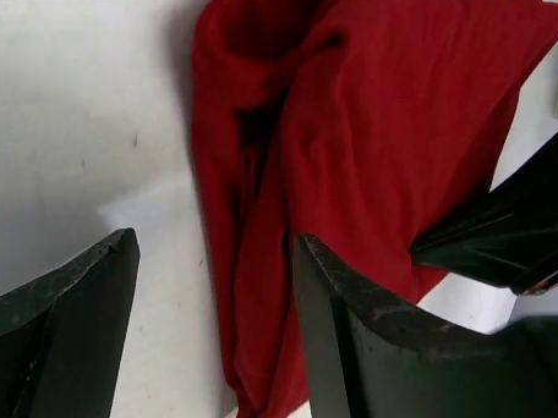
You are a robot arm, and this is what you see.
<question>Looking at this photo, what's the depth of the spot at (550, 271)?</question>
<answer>0.327 meters</answer>
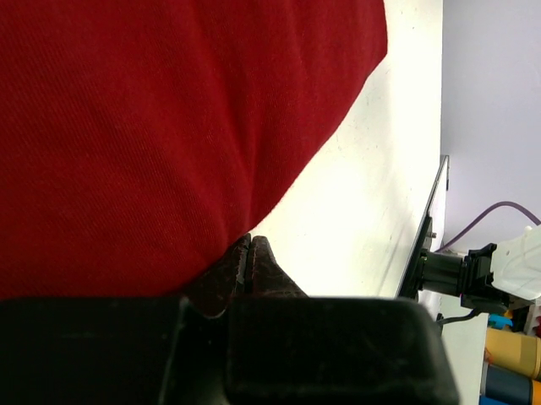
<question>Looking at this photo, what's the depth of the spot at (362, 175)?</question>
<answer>0.280 meters</answer>
